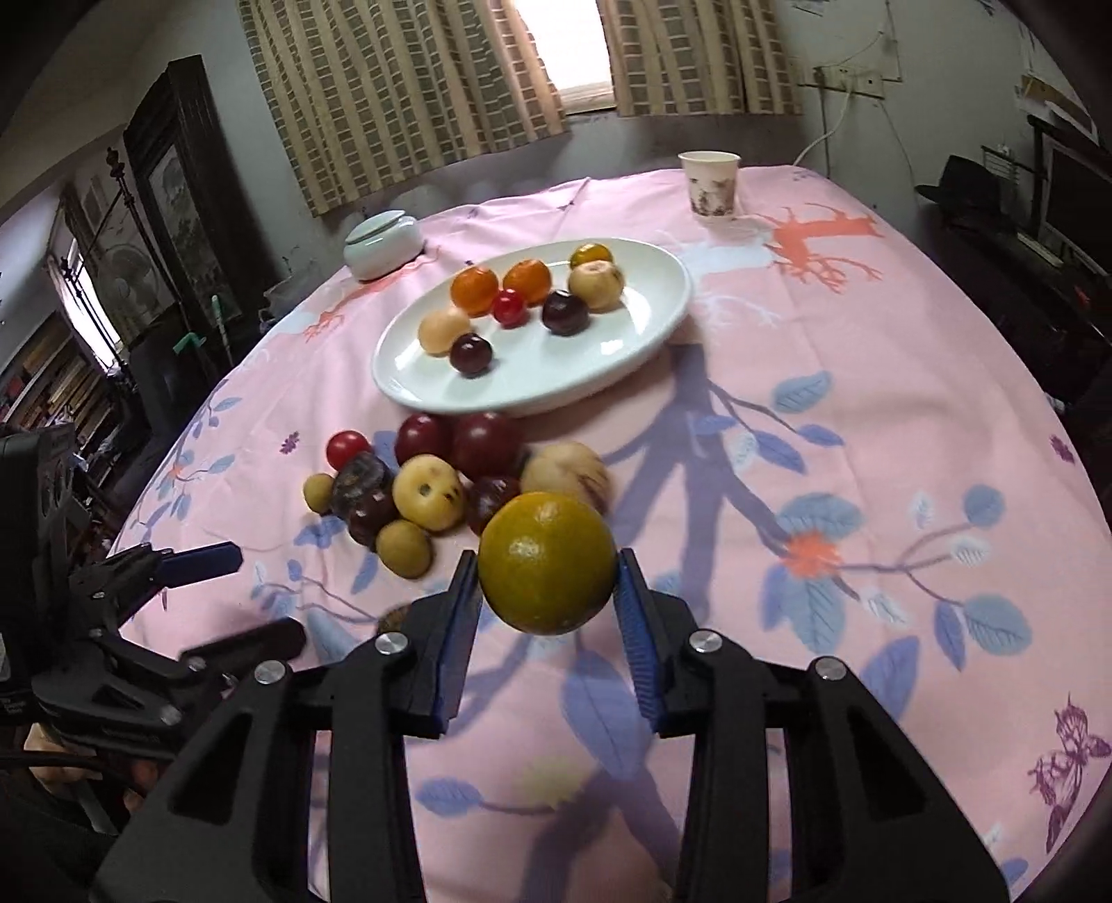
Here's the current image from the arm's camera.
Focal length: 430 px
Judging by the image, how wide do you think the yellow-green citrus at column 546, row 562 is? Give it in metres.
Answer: roughly 0.037 metres
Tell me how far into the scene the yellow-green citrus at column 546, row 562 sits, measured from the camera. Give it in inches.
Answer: Approximately 4.1 inches.
